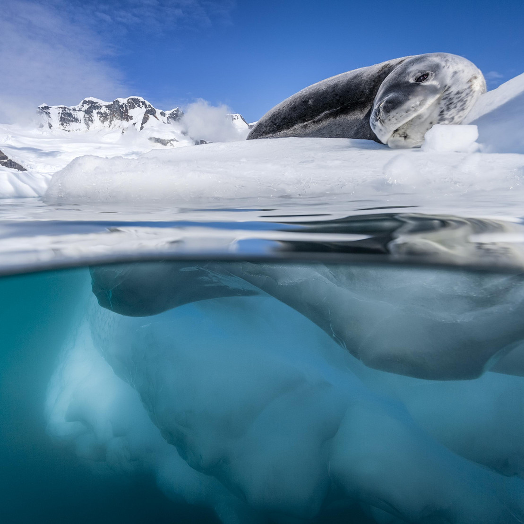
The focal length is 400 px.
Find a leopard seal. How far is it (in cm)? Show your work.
Pixel: (379, 101)
Opposite edges: (249, 133), (484, 82)
Size in pixels = sqrt((484 - 249)^2 + (133 - 82)^2) = 240 px
True size: about 116.3 cm
Distance = focal length * true size / size in pixels = 400 * 116.3 / 240 = 193.8 cm
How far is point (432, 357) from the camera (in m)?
0.901
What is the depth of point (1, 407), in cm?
89.1
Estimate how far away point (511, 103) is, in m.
1.801
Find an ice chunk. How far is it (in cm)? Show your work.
Pixel: (451, 138)
Opposite edges: (424, 139), (477, 137)
Size in pixels = sqrt((477 - 424)^2 + (139 - 137)^2) = 53 px
True size: about 22.4 cm
Distance = focal length * true size / size in pixels = 400 * 22.4 / 53 = 169.1 cm
